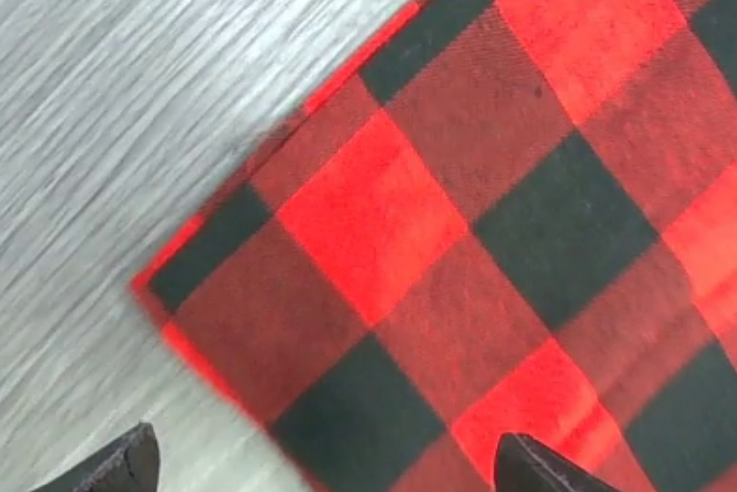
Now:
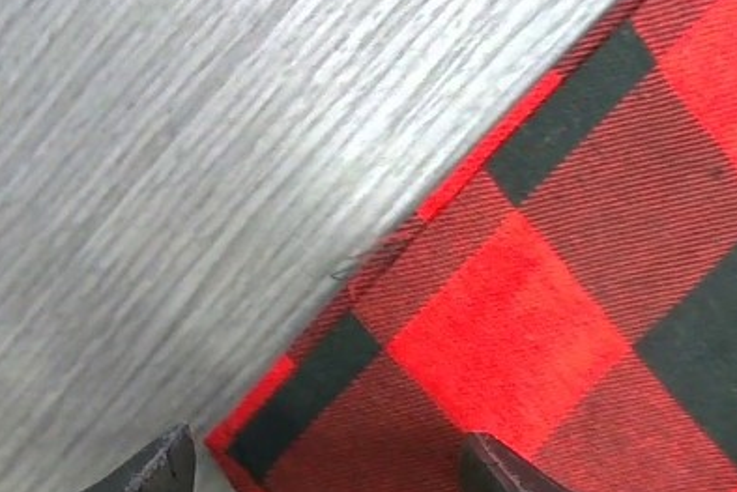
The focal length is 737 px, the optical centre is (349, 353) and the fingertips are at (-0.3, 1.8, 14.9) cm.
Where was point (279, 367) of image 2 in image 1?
[189, 224]
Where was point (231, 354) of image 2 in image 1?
[152, 209]
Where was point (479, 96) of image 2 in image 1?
[356, 15]
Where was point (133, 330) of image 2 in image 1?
[73, 183]
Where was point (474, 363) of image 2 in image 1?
[345, 231]
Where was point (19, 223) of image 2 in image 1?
out of view
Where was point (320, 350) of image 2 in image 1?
[223, 212]
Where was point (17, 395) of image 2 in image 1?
out of view
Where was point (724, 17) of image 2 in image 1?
out of view
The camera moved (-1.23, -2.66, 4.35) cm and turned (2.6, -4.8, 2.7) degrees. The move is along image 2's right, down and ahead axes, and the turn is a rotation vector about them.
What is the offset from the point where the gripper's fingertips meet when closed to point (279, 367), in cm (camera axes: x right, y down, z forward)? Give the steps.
In image 1: (189, 224)
Lens distortion: small
Corrected for the turn = (189, 224) rotated by (-2.6, 4.8, -2.7) degrees = (249, 266)
Parallax in y = 266 - 367 = -101 px
Pixels from centre = 266 - 353 = -87 px
Depth = (focal length · move down - pixels from centre · move ahead) / parallax = (737 · (-2.66) - (-87) · 4.35) / (-101) = (-1960.42 - (-378.45)) / (-101) = -1581.97 / (-101) = 15.7 cm
Right of the camera = (x - centre x) · depth / focal length = (279 - 349) · 15.7 / 737 = -1.5 cm
Down from the camera = (y - centre y) · depth / focal length = (367 - 353) · 15.7 / 737 = 0.3 cm
From the fingertips = (right, down, depth) - fingertips = (-1.5, 0.3, 15.7) - (-0.3, 1.8, 14.9) = (-1.2, -1.5, 0.8) cm
Between the fingers? no
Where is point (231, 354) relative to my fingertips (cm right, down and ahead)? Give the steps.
In image 1: (152, 209)
Lens distortion: small
Corrected for the turn = (152, 209) rotated by (-2.6, 4.8, -2.7) degrees = (212, 254)
Parallax in y = 254 - 354 = -100 px
Pixels from centre = 254 - 353 = -99 px
Depth = (focal length · move down - pixels from centre · move ahead) / parallax = (737 · (-2.66) - (-99) · 4.35) / (-100) = (-1960.42 - (-430.65)) / (-100) = -1529.77 / (-100) = 15.3 cm
Right of the camera = (x - centre x) · depth / focal length = (231 - 349) · 15.3 / 737 = -2.4 cm
Down from the camera = (y - centre y) · depth / focal length = (354 - 353) · 15.3 / 737 = 0.0 cm
From the fingertips = (right, down, depth) - fingertips = (-2.4, 0.0, 15.3) - (-0.3, 1.8, 14.9) = (-2.1, -1.8, 0.4) cm
Between the fingers? no
